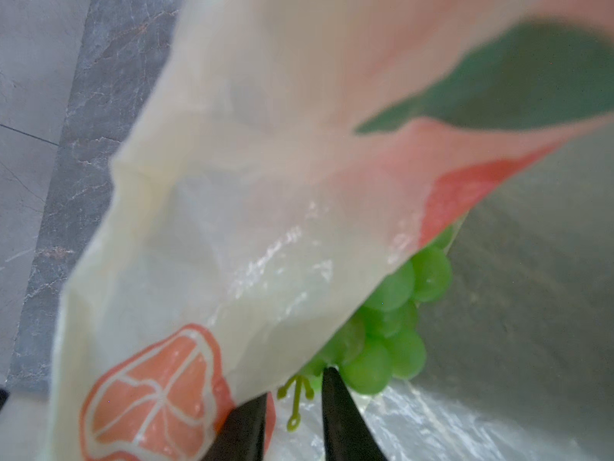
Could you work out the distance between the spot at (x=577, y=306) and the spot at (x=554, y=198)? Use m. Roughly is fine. 0.04m
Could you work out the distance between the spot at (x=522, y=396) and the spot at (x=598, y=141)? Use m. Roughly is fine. 0.10m
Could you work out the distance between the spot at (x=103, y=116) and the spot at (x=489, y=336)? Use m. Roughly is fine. 0.33m
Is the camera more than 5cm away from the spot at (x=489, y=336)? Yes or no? Yes
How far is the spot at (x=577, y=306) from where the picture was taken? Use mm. 105mm
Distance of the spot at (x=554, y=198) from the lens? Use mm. 111mm
